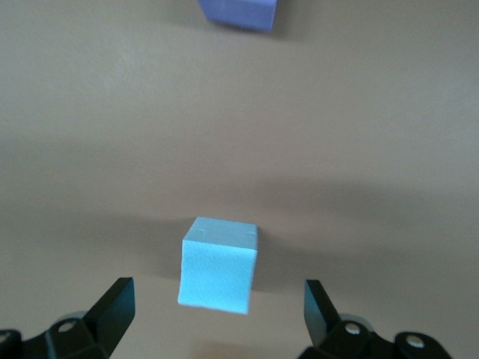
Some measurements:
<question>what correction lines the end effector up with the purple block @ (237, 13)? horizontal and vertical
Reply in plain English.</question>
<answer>0.9 centimeters right and 18.2 centimeters up should do it.</answer>
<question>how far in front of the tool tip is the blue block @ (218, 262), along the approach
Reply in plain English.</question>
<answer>Approximately 6.5 centimeters.</answer>
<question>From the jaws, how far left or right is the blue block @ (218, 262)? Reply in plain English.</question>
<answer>Best guess: 0.6 centimeters left.</answer>
